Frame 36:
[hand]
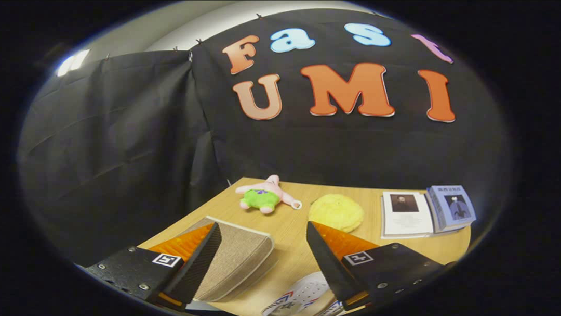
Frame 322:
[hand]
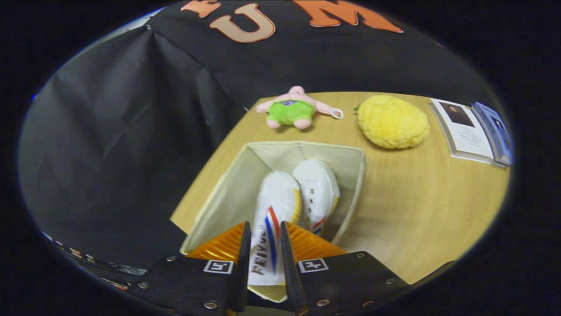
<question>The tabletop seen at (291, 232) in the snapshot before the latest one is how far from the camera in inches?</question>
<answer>19.1 inches</answer>
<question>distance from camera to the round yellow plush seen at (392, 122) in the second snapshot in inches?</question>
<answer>11.8 inches</answer>
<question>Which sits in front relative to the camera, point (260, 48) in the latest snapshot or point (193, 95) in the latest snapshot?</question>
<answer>point (260, 48) in the latest snapshot</answer>
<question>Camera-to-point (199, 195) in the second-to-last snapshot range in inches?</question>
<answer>39.1 inches</answer>
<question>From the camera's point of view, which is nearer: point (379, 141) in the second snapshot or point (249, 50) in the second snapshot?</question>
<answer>point (379, 141) in the second snapshot</answer>
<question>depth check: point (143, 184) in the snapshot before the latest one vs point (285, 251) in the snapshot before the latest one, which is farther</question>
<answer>point (143, 184) in the snapshot before the latest one</answer>
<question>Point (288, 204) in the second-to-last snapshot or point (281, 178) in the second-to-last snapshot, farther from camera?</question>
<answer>point (281, 178) in the second-to-last snapshot</answer>
